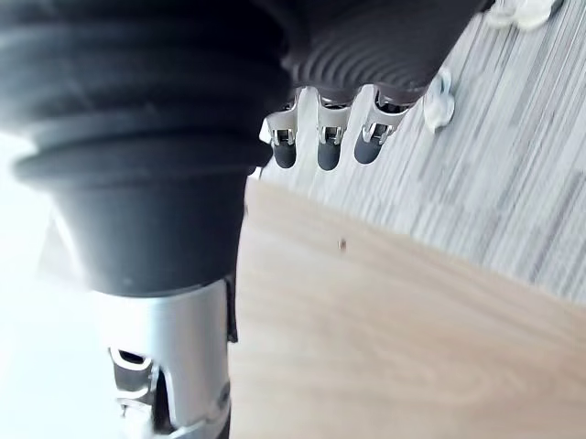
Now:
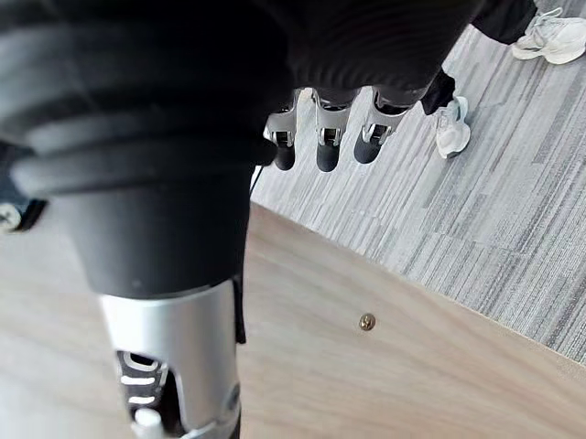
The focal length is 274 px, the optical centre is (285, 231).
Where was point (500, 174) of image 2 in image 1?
[481, 141]
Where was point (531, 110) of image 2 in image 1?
[505, 77]
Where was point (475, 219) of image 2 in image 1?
[462, 185]
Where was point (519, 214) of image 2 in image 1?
[499, 175]
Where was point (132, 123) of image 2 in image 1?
on the gripper
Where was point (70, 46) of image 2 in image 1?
on the gripper
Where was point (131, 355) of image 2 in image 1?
on the gripper
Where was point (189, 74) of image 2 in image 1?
on the gripper
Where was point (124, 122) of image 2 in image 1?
on the gripper
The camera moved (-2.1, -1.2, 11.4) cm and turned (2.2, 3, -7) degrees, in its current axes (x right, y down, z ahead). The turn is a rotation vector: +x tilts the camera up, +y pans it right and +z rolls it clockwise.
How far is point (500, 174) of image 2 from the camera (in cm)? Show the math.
In image 1: (481, 141)
Lens distortion: small
Without the rotation = (481, 141) rotated by (-2.2, -3, 7) degrees = (467, 178)
Parallax in x = 467 - 500 = -33 px
Pixels from centre = 467 - 285 = 182 px
Depth = (focal length · move right - pixels from centre · move ahead) / parallax = (274 · (-2.1) - 182 · 11.4) / (-33) = (-575.4 - 2074.8) / (-33) = -2650.2 / (-33) = 80.3 cm
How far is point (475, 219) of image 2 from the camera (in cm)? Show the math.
In image 1: (462, 185)
Lens distortion: small
Without the rotation = (462, 185) rotated by (-2.2, -3, 7) degrees = (445, 217)
Parallax in x = 445 - 475 = -30 px
Pixels from centre = 445 - 285 = 160 px
Depth = (focal length · move right - pixels from centre · move ahead) / parallax = (274 · (-2.1) - 160 · 11.4) / (-30) = (-575.4 - 1824) / (-30) = -2399.4 / (-30) = 80.0 cm
